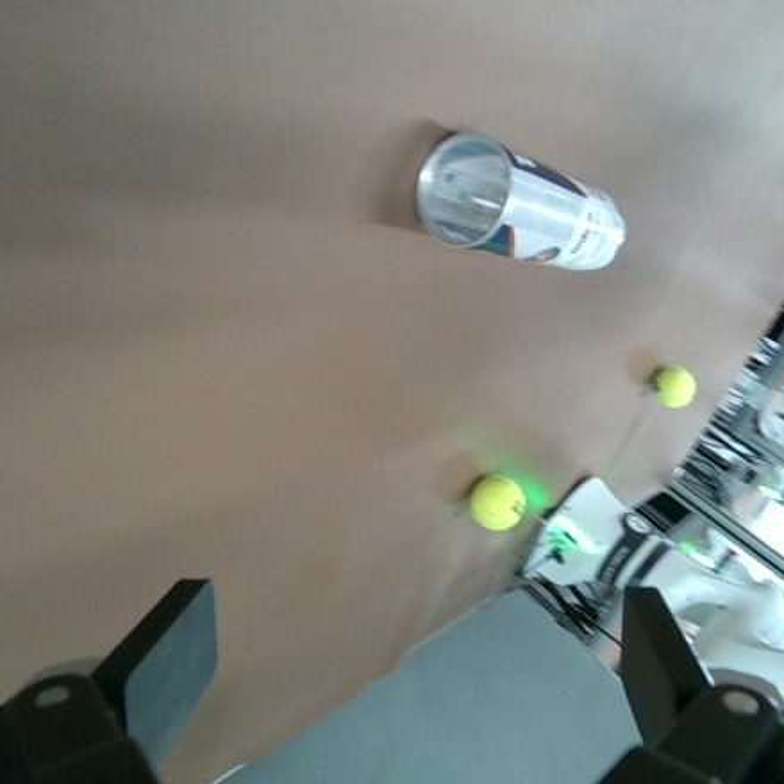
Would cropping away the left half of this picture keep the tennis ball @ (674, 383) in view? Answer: Yes.
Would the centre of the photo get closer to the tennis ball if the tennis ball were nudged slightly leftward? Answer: Yes.
